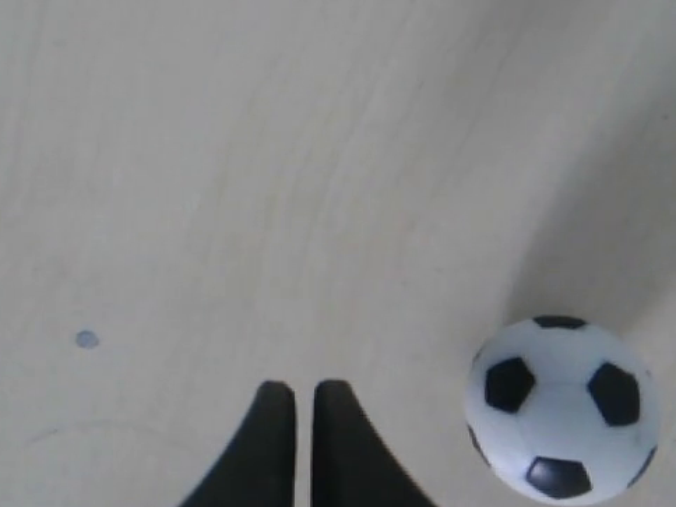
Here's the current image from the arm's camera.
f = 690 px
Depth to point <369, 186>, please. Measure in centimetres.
It's 14.4 centimetres away.

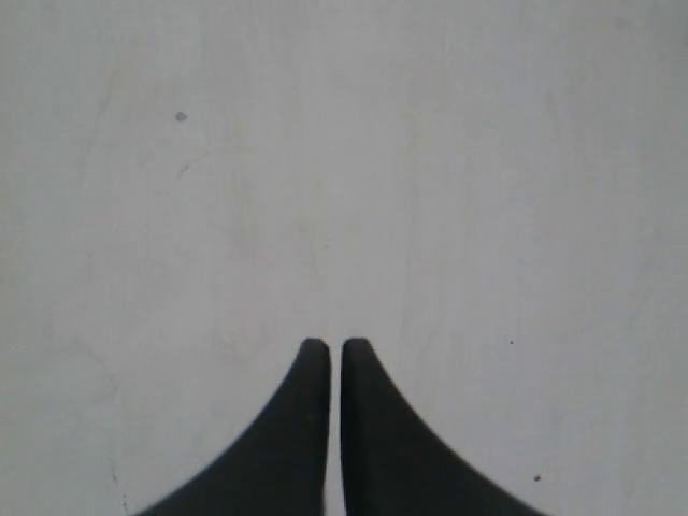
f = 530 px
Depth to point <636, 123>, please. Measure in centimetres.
It's 27.8 centimetres away.

